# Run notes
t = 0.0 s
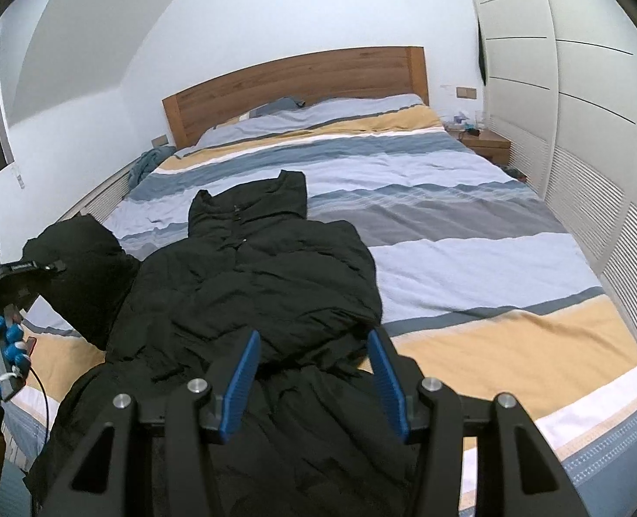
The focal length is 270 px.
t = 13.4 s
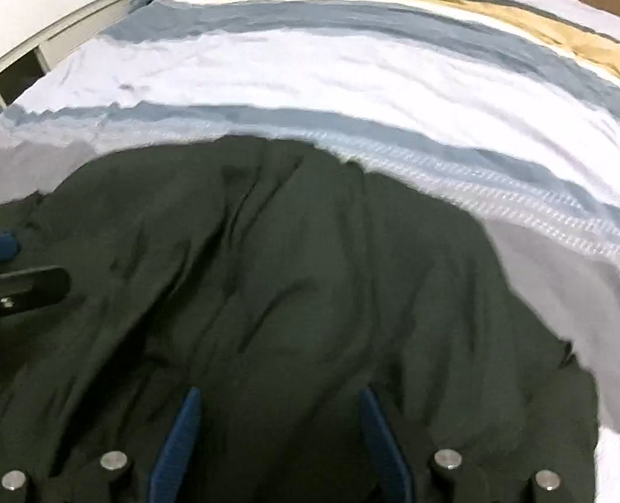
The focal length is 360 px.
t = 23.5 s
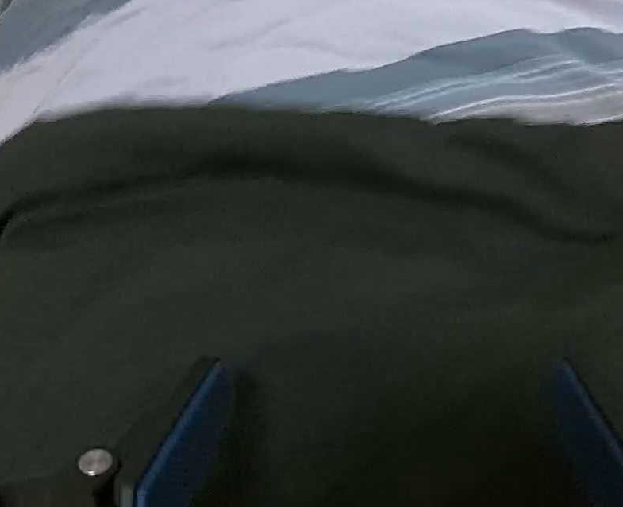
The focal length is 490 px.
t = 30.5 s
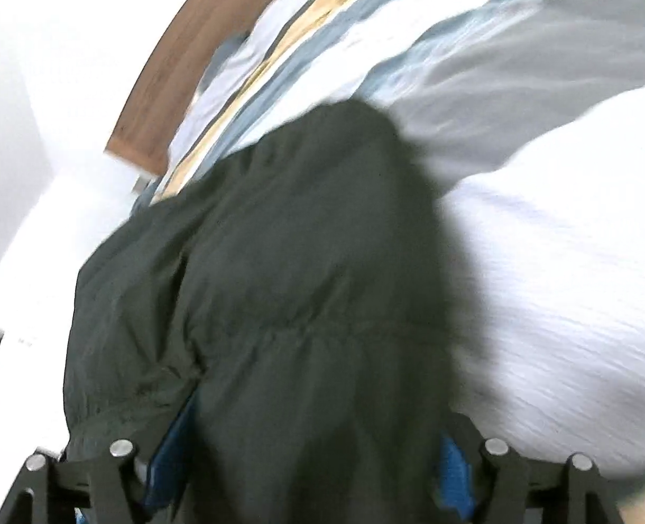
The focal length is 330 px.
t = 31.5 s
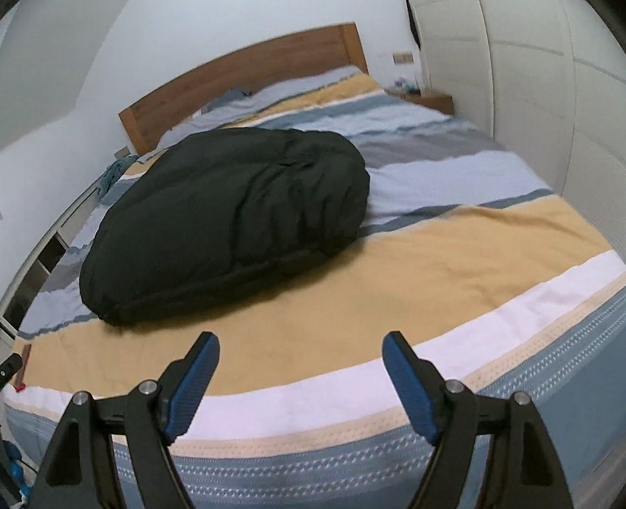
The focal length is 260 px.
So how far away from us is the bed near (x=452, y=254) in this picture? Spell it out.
twenty-six centimetres

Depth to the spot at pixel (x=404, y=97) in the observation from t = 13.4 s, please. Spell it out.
forty-three centimetres

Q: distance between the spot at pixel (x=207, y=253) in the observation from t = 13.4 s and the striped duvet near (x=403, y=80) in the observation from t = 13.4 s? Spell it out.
forty-two centimetres

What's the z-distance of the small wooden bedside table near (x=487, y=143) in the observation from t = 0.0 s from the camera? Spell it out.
one hundred twenty-six centimetres

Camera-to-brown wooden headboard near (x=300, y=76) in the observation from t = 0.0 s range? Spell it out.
one hundred forty-two centimetres

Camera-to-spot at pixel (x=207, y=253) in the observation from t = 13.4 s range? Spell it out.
eighteen centimetres

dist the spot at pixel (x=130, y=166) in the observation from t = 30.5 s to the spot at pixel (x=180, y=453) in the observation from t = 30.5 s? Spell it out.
two hundred seven centimetres

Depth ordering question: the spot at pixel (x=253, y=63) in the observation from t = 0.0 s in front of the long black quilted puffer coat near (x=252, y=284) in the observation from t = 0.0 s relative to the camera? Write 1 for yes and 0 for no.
0

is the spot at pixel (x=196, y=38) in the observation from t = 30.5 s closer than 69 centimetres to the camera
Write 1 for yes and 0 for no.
0

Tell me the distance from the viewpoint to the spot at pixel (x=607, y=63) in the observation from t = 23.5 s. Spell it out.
twenty-seven centimetres

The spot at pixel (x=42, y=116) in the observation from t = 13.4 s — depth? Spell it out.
fifty-two centimetres

